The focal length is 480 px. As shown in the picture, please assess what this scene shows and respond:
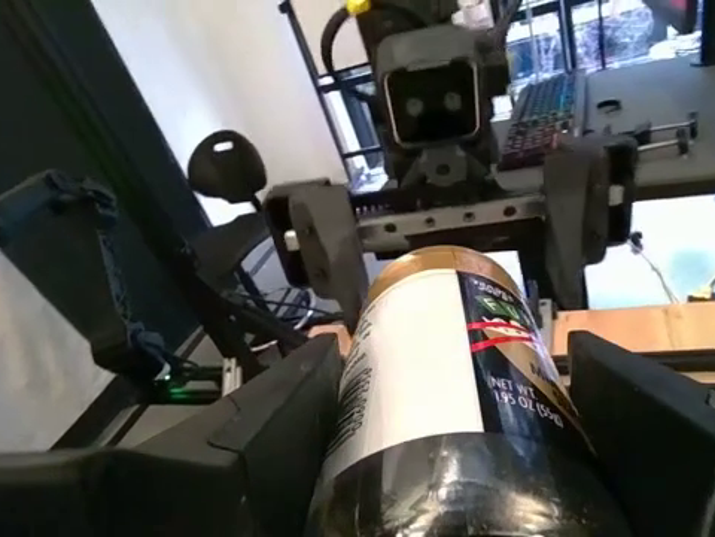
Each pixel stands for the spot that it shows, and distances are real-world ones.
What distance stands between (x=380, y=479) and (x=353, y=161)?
12.076 feet

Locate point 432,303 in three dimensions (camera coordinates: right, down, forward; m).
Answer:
(0.018, 0.008, 0.111)

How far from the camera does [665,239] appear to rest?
7.067ft

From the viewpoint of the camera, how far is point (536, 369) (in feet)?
0.30

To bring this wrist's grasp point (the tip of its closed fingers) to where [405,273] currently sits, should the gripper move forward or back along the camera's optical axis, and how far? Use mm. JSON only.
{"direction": "forward", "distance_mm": 23}

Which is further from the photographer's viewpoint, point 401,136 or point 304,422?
point 401,136

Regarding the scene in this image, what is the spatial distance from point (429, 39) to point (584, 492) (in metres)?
0.22

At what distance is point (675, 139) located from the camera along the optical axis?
2.461ft

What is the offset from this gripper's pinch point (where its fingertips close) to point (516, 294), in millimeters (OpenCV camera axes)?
(18, -12, 12)

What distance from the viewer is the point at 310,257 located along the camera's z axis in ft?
0.80

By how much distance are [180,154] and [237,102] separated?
2.248ft

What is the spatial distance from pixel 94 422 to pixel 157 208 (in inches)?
76.55

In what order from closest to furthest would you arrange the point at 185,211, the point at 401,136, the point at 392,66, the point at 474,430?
the point at 474,430 < the point at 392,66 < the point at 401,136 < the point at 185,211

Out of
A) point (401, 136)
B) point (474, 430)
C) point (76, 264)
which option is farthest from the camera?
point (76, 264)

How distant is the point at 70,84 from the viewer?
1.756 ft

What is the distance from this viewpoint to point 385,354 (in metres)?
0.10

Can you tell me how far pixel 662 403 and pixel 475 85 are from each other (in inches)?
7.73

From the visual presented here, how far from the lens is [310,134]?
360.4cm

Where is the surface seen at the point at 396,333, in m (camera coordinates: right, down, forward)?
(0.009, 0.014, 0.106)

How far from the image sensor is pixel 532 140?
0.88 metres

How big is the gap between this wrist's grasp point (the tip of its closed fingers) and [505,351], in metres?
0.01

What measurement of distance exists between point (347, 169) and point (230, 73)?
1.02m

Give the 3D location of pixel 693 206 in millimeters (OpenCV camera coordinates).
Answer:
(1716, -317, 2285)

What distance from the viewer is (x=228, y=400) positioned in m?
0.07

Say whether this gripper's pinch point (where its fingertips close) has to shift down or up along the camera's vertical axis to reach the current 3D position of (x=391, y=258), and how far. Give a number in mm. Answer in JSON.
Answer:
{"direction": "up", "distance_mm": 24}

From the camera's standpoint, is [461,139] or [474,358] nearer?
[474,358]

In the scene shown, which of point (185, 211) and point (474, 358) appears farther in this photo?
point (185, 211)
